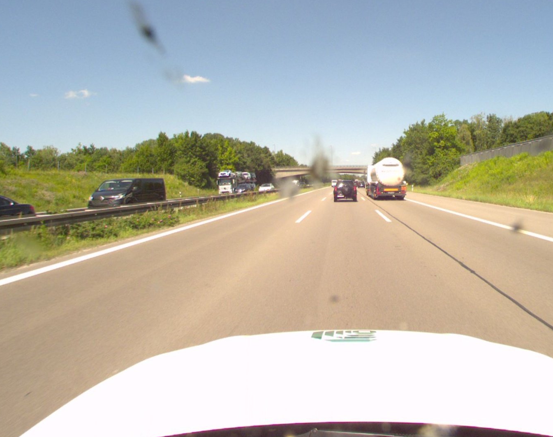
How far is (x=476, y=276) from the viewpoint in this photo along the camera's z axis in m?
6.07

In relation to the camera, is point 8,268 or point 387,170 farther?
point 387,170

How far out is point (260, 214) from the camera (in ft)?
63.5

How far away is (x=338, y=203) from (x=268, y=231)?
15.0 meters

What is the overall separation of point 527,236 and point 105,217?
492 inches

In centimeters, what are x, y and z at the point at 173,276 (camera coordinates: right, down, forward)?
(-161, 91, 701)

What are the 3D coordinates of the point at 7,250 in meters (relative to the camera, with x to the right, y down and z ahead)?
(-5.26, 0.57, 9.06)

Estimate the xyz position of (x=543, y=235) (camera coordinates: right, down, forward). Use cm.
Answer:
(741, 48, 1010)

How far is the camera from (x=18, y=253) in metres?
8.91

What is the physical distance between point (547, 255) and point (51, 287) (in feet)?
28.6

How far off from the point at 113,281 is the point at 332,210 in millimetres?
14958

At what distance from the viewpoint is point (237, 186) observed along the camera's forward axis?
70.1 m

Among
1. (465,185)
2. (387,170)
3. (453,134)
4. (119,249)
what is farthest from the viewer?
(453,134)

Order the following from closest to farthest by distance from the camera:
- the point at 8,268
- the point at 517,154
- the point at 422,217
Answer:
the point at 8,268, the point at 422,217, the point at 517,154

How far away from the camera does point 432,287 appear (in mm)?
5603

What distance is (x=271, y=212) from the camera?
20309 millimetres

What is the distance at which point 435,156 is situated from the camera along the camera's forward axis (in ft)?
204

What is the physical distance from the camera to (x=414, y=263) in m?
7.19

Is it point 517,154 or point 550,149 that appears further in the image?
point 517,154

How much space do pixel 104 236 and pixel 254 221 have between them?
18.4ft

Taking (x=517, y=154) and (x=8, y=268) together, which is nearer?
(x=8, y=268)

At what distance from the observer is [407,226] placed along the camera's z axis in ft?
43.3

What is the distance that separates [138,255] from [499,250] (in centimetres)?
769
